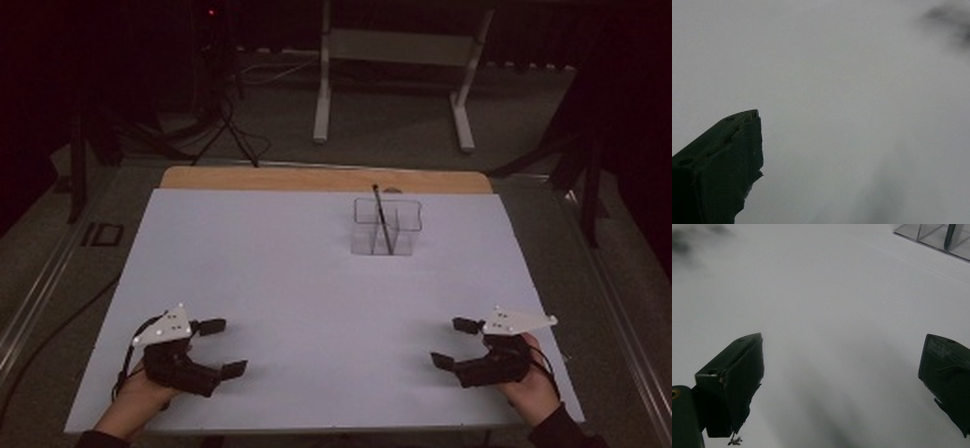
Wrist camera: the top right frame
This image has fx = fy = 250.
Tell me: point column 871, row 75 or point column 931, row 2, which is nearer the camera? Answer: Point column 871, row 75.
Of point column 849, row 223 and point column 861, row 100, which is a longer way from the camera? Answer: Point column 861, row 100.
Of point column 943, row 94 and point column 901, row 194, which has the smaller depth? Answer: Point column 901, row 194.
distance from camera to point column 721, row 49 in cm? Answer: Approximately 24 cm.
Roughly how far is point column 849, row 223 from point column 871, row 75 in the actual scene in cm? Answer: Approximately 15 cm.
